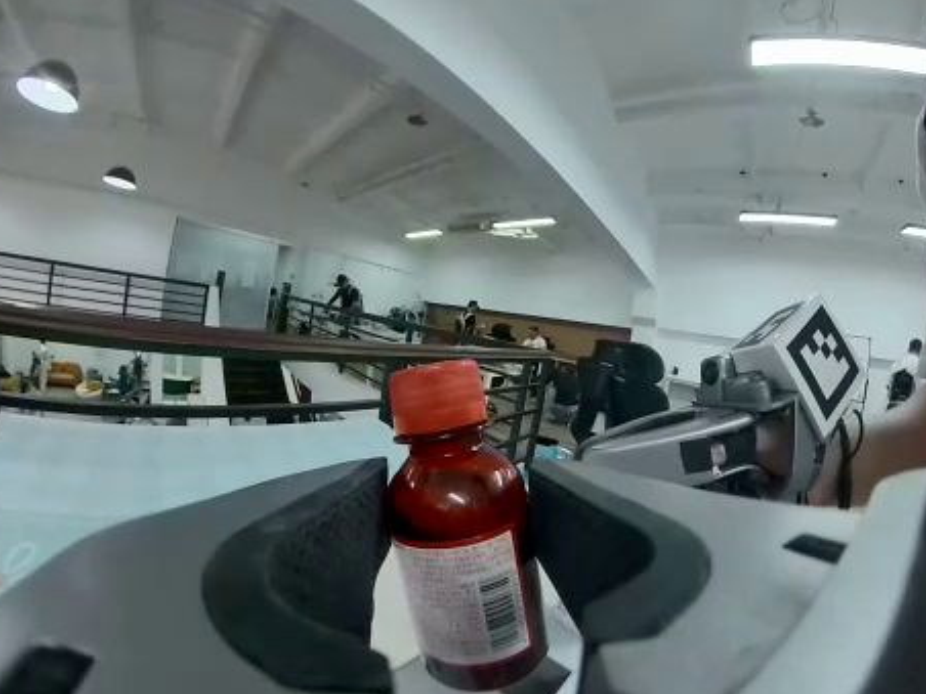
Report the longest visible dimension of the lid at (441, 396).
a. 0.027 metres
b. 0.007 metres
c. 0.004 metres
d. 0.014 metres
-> a. 0.027 metres
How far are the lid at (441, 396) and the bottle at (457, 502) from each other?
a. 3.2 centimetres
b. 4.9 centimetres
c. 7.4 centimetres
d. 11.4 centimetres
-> a. 3.2 centimetres
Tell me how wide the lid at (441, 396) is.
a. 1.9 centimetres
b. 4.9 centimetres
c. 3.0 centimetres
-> a. 1.9 centimetres
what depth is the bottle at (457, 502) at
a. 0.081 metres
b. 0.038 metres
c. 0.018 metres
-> a. 0.081 metres
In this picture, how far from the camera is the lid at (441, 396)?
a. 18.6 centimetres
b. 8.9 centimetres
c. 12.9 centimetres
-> b. 8.9 centimetres
